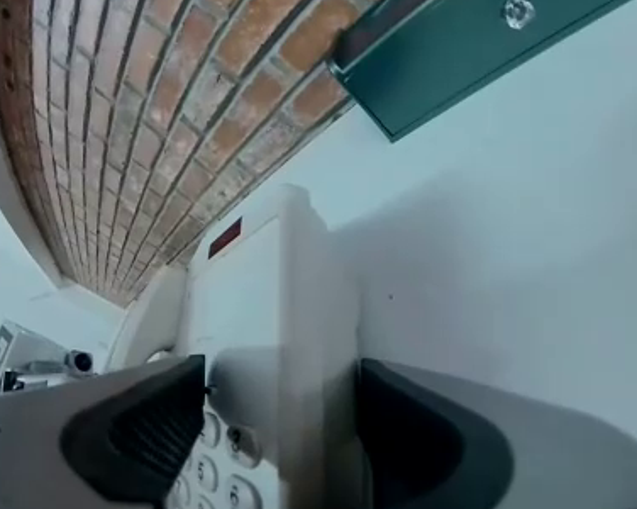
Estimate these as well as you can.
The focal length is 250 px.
### Which is closer to the camera if you compare the surface at (x=463, y=255) and the surface at (x=366, y=117)?
That would be the surface at (x=463, y=255).

### Which is closer to the camera if you compare the surface at (x=182, y=251) and the surface at (x=226, y=199)?
That would be the surface at (x=226, y=199).

### Which is closer to the camera if you compare the surface at (x=190, y=180) and the surface at (x=324, y=83)?
That would be the surface at (x=324, y=83).

